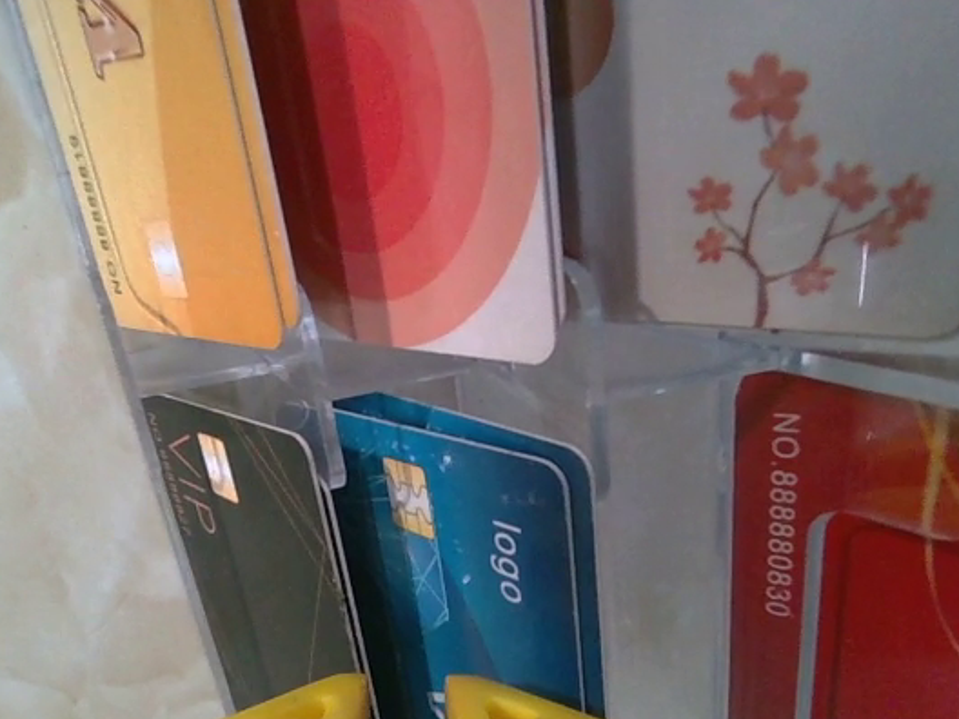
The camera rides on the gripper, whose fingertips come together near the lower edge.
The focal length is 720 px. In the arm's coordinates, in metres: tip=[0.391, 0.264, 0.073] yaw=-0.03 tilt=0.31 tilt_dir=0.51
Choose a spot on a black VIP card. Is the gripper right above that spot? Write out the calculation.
Black VIP card: pixel (251, 561)
Spot straight below the gripper: (384, 652)
Gap right in the picture: about -0.018 m
Gap up in the picture: about 0.011 m
Picture right, in the arm's axes = (cos(yaw), sin(yaw)) = (cos(-0.03), sin(-0.03)) = (1.000, -0.030)
Picture up, in the arm's axes = (-sin(yaw), cos(yaw)) = (0.030, 1.000)
Move = gap right * picture right + gap up * picture up = -0.018 * (1.000, -0.030) + 0.011 * (0.030, 1.000) = (-0.018, 0.012) m
New position = tip + move = (0.391, 0.264) + (-0.018, 0.012) = (0.373, 0.276) m
Length of the move = sqrt((-0.018)^2 + 0.012^2) = 0.022 m
Lined up (within 0.02 m)? 0.022 >= 0.02, so no
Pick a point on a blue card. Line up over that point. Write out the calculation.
Blue card: pixel (496, 543)
Spot straight below the gripper: (384, 652)
Gap right in the picture: about 0.010 m
Gap up in the picture: about 0.023 m
Picture right, in the arm's axes = (cos(yaw), sin(yaw)) = (cos(-0.03), sin(-0.03)) = (1.000, -0.030)
Picture up, in the arm's axes = (-sin(yaw), cos(yaw)) = (0.030, 1.000)
Move = gap right * picture right + gap up * picture up = 0.010 * (1.000, -0.030) + 0.023 * (0.030, 1.000) = (0.011, 0.023) m
New position = tip + move = (0.391, 0.264) + (0.011, 0.023) = (0.402, 0.287) m
Length of the move = sqrt(0.011^2 + 0.023^2) = 0.025 m
Already lined up (within 0.02 m)? 0.025 >= 0.02, so no
